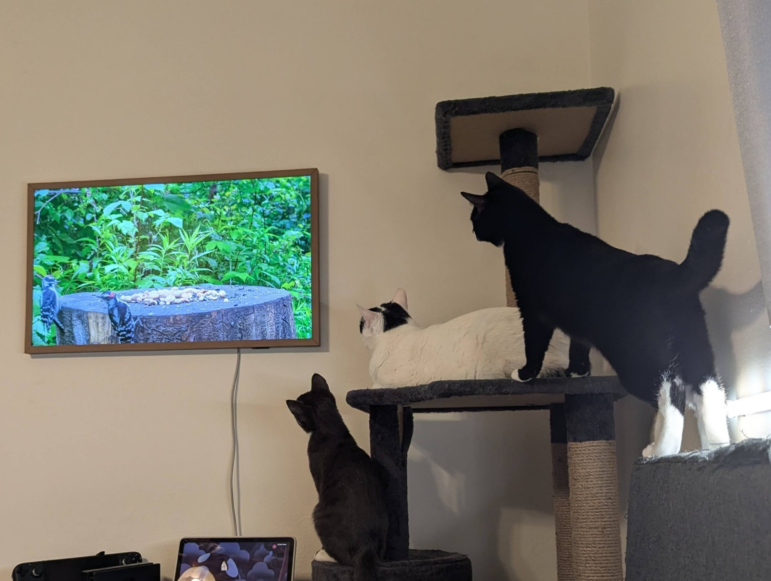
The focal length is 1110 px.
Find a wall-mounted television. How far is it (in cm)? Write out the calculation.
Position in the image: (172, 262)
Edge pixels: (29, 273), (316, 253)
Apparent size = sqrt((316 - 29)**2 + (273 - 253)**2) = 288 px
Real size ~ 73.7 cm
Distance = focal length * real size / apparent size = 1110 * 73.7 / 288 = 284.1 cm
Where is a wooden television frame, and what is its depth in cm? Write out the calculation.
Position in the image: (181, 344)
Edge pixels: (28, 277), (317, 258)
Apparent size = sqrt((317 - 28)**2 + (277 - 258)**2) = 290 px
Real size ~ 73.7 cm
Distance = focal length * real size / apparent size = 1110 * 73.7 / 290 = 282.1 cm
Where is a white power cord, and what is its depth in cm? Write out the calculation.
Position in the image: (235, 454)
Edge pixels: (236, 536), (238, 349)
Apparent size = sqrt((238 - 236)**2 + (536 - 349)**2) = 187 px
Real size ~ 46.3 cm
Distance = focal length * real size / apparent size = 1110 * 46.3 / 187 = 274.8 cm
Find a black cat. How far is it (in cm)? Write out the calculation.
Position in the image: (613, 307)
Edge pixels: (462, 193), (724, 399)
Apparent size = sqrt((724 - 462)**2 + (399 - 193)**2) = 333 px
Real size ~ 59.0 cm
Distance = focal length * real size / apparent size = 1110 * 59.0 / 333 = 196.7 cm
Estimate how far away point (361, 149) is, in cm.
286.4
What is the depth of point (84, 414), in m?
2.805
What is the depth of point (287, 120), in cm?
289.4
